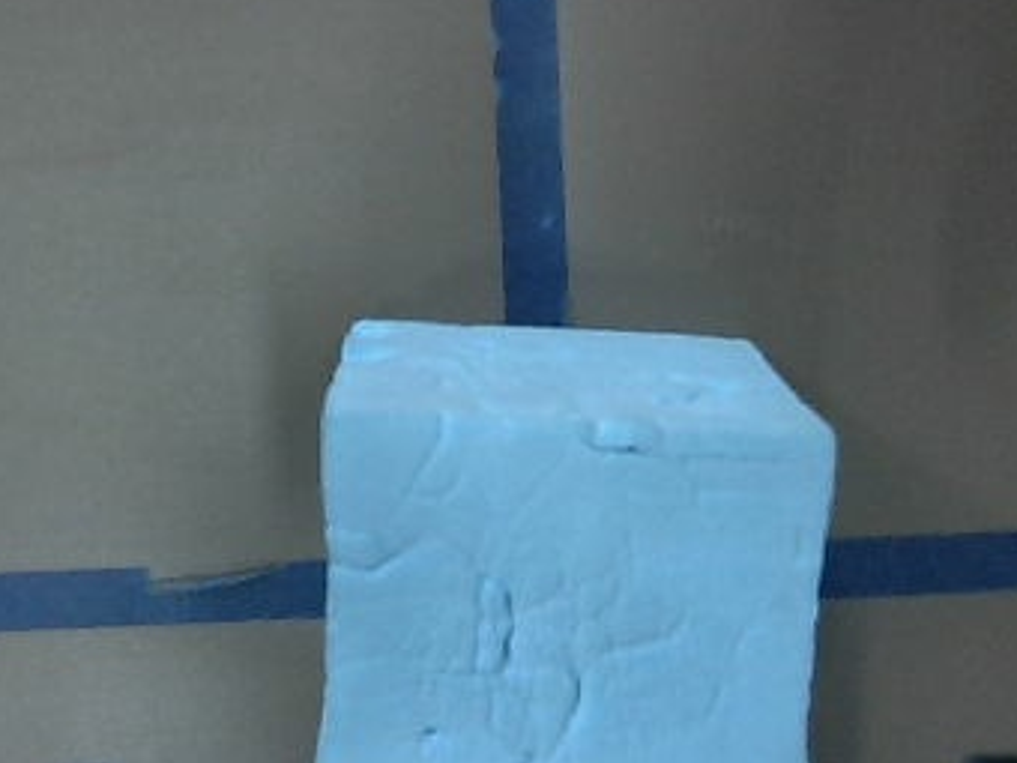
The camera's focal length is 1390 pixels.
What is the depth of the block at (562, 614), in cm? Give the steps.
True size: about 5.5 cm
Edge pixels: (330, 599), (811, 631)
Size in pixels = sqrt((811 - 330)^2 + (631 - 599)^2) = 482 px
Distance from the camera = focal length * true size / size in pixels = 1390 * 5.5 / 482 = 15.9 cm
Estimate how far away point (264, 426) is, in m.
0.219
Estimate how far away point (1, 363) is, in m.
0.219
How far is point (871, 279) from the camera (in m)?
0.211
